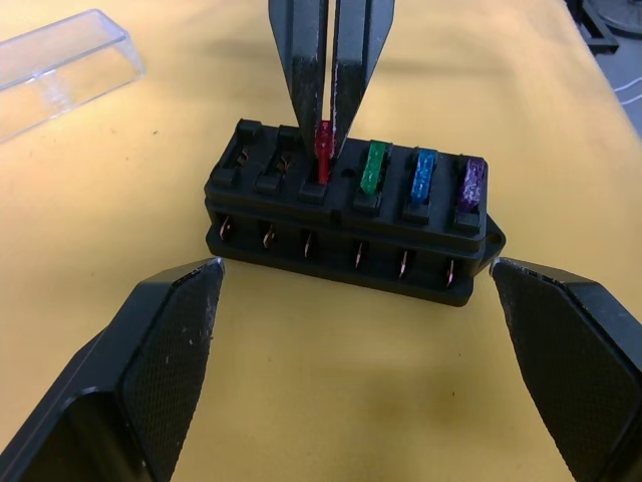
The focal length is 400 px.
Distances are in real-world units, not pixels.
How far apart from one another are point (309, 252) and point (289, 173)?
28mm

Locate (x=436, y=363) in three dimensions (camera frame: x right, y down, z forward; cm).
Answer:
(3.7, 3.9, 12.5)

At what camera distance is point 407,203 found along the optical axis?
125 mm

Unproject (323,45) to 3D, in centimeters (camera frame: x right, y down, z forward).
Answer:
(0.1, -5.8, 11.6)

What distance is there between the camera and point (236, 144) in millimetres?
141

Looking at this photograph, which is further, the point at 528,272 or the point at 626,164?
the point at 626,164

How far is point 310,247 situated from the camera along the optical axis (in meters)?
0.138

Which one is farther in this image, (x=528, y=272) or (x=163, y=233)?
(x=163, y=233)

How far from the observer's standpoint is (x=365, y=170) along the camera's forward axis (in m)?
0.130

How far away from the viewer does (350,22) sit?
0.105 m

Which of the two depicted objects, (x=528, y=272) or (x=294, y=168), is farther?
(x=294, y=168)

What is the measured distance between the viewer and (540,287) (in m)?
0.081

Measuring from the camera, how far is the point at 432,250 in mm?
124

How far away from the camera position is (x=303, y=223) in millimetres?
131

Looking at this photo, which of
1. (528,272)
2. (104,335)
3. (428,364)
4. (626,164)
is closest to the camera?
(104,335)

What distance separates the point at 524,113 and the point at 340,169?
0.117 m

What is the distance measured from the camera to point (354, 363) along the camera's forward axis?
12.6cm

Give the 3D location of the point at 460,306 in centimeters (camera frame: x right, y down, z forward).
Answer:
(4.8, 2.3, 13.6)

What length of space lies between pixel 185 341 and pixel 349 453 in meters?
0.062

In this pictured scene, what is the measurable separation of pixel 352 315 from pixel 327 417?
0.115ft

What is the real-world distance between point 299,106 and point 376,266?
5.9 centimetres

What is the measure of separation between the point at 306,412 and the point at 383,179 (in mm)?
76

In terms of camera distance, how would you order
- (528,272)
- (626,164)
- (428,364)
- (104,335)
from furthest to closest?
(626,164), (428,364), (528,272), (104,335)
